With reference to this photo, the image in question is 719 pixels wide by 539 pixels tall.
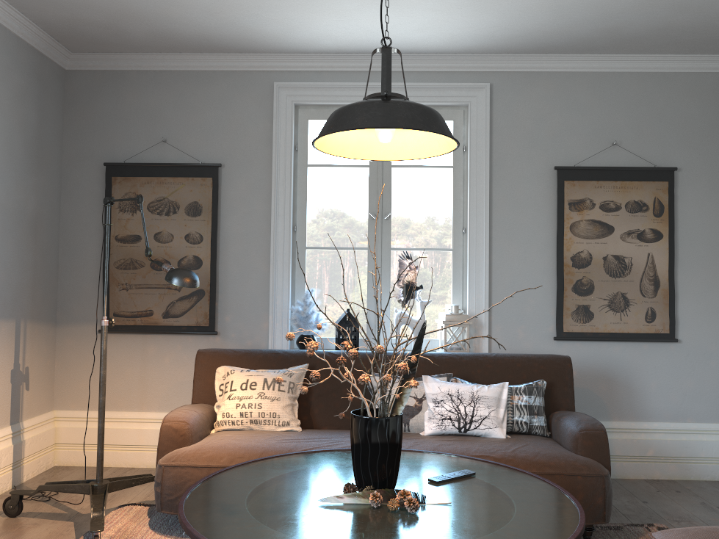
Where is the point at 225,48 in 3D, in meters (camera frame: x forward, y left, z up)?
(4.23, 0.87, 1.44)

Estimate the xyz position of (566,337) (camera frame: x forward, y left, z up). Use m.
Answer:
(4.21, -1.34, -0.44)

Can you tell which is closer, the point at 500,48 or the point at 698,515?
the point at 698,515

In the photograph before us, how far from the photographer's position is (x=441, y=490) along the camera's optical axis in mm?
2248

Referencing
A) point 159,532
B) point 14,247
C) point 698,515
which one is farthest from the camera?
point 14,247

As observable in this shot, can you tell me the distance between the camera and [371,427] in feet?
6.96

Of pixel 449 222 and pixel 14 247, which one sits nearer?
pixel 14 247

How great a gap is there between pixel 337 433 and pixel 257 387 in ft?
1.64

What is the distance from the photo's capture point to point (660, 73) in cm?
430

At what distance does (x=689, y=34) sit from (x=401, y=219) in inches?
81.3

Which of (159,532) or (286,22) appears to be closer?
(159,532)

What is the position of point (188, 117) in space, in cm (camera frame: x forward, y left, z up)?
(439, 115, 102)

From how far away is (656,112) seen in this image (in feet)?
14.1

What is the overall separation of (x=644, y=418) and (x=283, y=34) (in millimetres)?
3340

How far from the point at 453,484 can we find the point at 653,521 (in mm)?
1680

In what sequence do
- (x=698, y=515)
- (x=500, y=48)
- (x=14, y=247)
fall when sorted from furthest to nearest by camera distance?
1. (x=500, y=48)
2. (x=14, y=247)
3. (x=698, y=515)

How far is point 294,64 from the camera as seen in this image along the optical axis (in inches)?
171

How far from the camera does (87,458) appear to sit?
4285mm

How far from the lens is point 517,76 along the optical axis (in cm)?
432

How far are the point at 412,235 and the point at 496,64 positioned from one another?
1.26 metres

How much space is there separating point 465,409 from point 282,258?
1.65 m

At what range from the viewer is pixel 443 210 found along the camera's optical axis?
4.35 m

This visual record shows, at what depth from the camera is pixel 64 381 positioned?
4.35m
